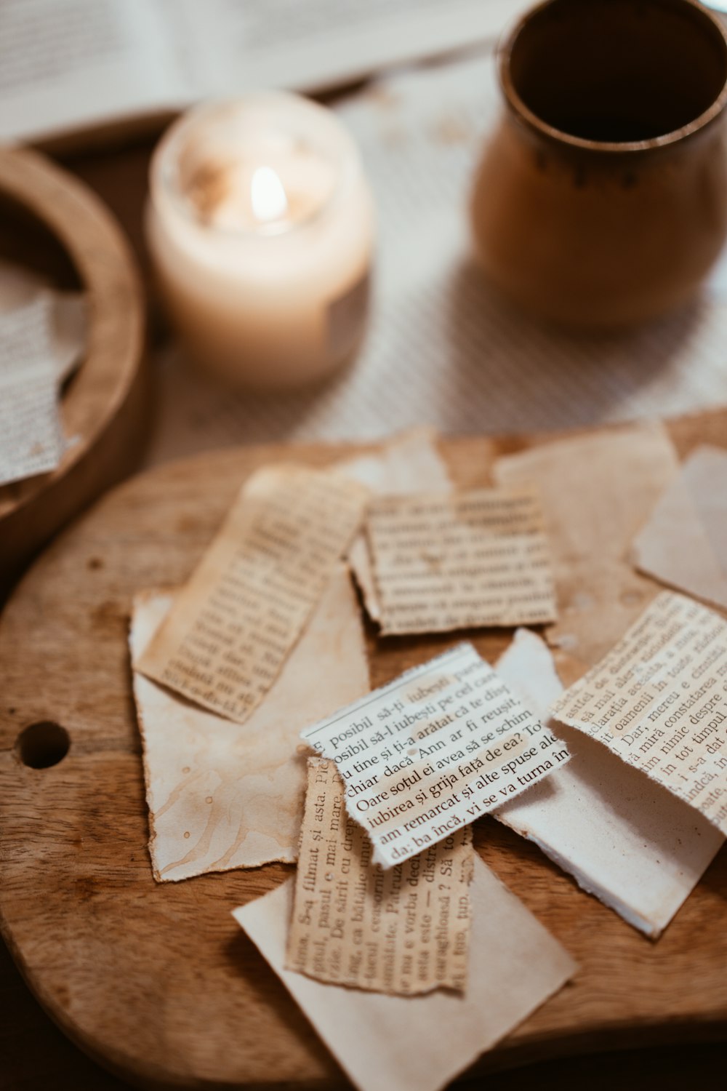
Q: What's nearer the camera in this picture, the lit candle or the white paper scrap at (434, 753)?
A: The white paper scrap
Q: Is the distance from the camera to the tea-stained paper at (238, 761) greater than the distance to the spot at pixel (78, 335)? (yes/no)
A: No
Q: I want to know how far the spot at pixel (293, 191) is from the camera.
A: 0.469 meters
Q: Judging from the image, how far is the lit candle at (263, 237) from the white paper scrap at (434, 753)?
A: 0.167 meters
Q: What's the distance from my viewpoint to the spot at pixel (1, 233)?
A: 0.488 meters
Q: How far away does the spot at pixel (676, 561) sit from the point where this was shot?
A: 0.409 meters
